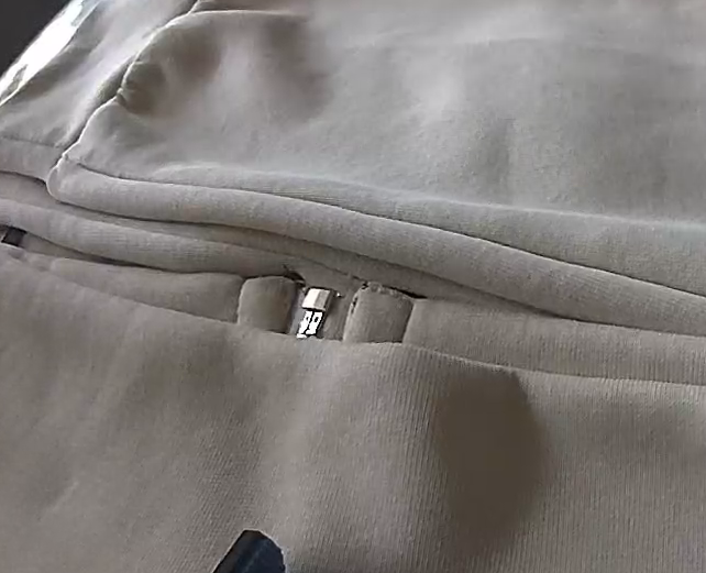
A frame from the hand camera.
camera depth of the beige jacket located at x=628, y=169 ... 151 mm.
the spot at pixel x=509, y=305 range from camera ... 132 mm.
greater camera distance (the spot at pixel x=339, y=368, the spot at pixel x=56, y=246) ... The spot at pixel x=56, y=246.
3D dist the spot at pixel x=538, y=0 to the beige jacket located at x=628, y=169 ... 86 mm.
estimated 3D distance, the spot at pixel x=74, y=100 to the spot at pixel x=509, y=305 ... 194 mm.
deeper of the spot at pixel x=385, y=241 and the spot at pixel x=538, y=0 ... The spot at pixel x=538, y=0.
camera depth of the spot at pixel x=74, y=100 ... 240 mm.
